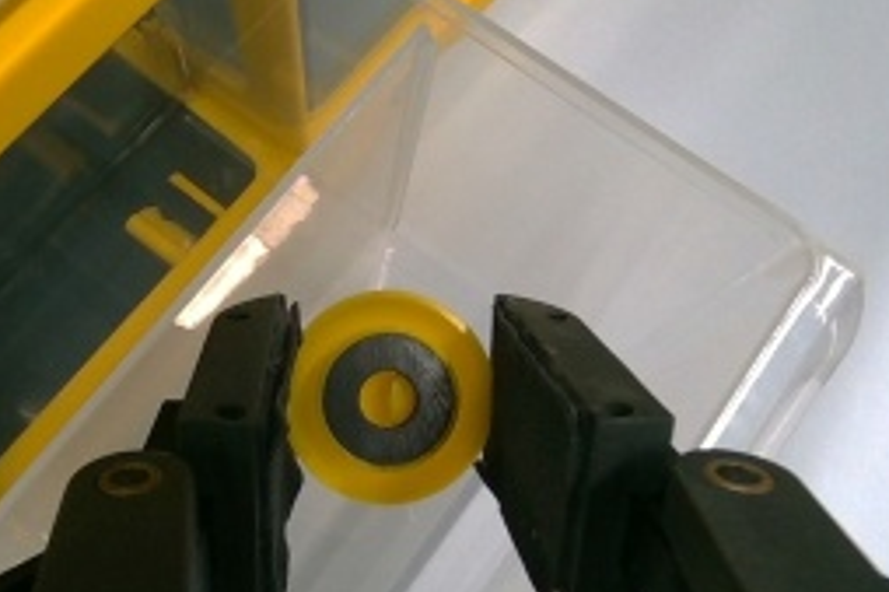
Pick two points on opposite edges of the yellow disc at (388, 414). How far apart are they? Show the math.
Physical span ≈ 2.6 cm
Endpoints: (388, 292), (388, 502)
Apparent span = 502 − 292 = 210 px
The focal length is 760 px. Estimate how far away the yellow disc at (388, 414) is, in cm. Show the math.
Depth = focal length × physical span ÷ apparent span = 760 × 2.6 ÷ 210 = 9.4 cm
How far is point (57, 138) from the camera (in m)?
0.207
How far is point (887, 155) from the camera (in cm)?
22.7
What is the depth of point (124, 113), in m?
0.208
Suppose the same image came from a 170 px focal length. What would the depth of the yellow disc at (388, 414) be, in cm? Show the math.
Depth = focal length × physical span ÷ apparent span = 170 × 2.6 ÷ 210 = 2.1 cm
